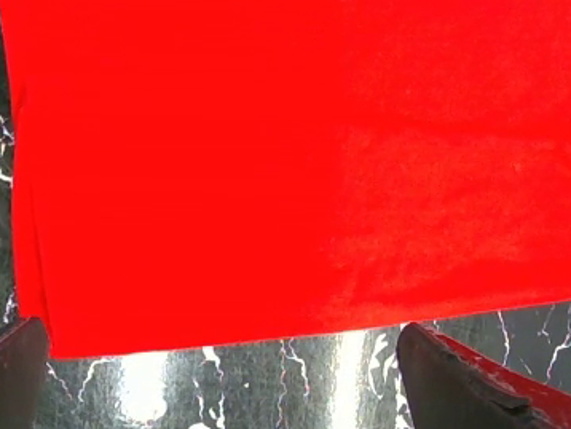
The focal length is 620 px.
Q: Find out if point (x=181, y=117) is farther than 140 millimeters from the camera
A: Yes
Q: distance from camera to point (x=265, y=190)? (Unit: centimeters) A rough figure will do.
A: 34
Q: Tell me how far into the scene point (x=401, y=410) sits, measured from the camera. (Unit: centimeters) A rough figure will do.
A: 38
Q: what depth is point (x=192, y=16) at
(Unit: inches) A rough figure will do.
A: 13
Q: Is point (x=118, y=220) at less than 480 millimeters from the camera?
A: Yes
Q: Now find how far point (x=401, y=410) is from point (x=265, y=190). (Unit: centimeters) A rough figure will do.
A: 16
